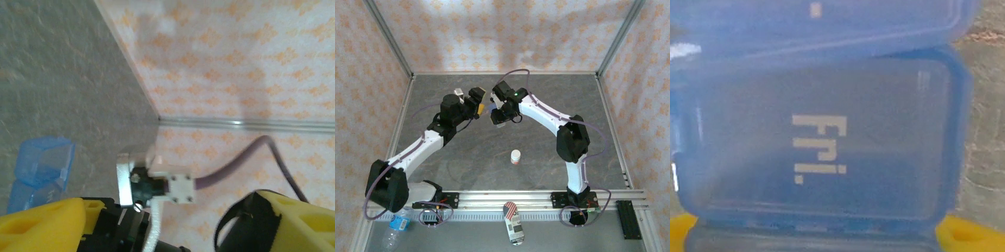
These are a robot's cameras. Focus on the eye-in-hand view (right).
Between the pill organiser located at (x=815, y=149) and the point at (x=764, y=11), the distance is 2 cm.
Relative to the camera, the pill organiser located at (x=815, y=149) sits at a depth of 7 cm.
Seen from the camera, the point at (x=916, y=73) lies at a depth of 6 cm.
